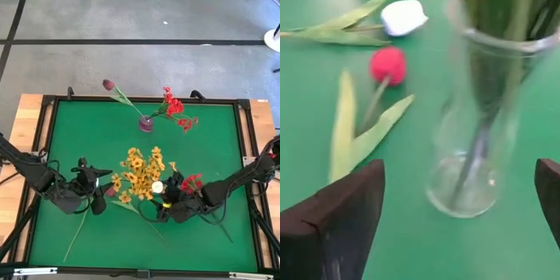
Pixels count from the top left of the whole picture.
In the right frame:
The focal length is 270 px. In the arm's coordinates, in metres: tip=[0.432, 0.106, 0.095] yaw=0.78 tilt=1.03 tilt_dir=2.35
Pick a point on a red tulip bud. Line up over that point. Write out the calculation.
Red tulip bud: pixel (388, 64)
Where the gripper would land: (447, 242)
Error right in the picture: about -0.052 m
Error up in the picture: about 0.151 m
Picture right, in the arm's axes = (cos(yaw), sin(yaw)) = (cos(0.78), sin(0.78)) = (0.711, 0.703)
Picture up, in the arm's axes = (-sin(yaw), cos(yaw)) = (-0.703, 0.711)
Move = error right * picture right + error up * picture up = -0.052 * (0.711, 0.703) + 0.151 * (-0.703, 0.711) = (-0.143, 0.071) m
Target = tip + move = (0.432, 0.106) + (-0.143, 0.071) = (0.289, 0.177) m
Distance to move = sqrt((-0.143)^2 + 0.071^2) = 0.160 m
Lined up already (within 0.02 m)? 0.160 >= 0.02, so no
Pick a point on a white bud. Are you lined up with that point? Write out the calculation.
White bud: pixel (403, 15)
Where the gripper would land: (447, 242)
Error right in the picture: about -0.042 m
Error up in the picture: about 0.227 m
Picture right, in the arm's axes = (cos(yaw), sin(yaw)) = (cos(0.78), sin(0.78)) = (0.711, 0.703)
Picture up, in the arm's axes = (-sin(yaw), cos(yaw)) = (-0.703, 0.711)
Move = error right * picture right + error up * picture up = -0.042 * (0.711, 0.703) + 0.227 * (-0.703, 0.711) = (-0.189, 0.132) m
Target = tip + move = (0.432, 0.106) + (-0.189, 0.132) = (0.243, 0.238) m
Distance to move = sqrt((-0.189)^2 + 0.132^2) = 0.231 m
Lined up (within 0.02 m)? 0.231 >= 0.02, so no
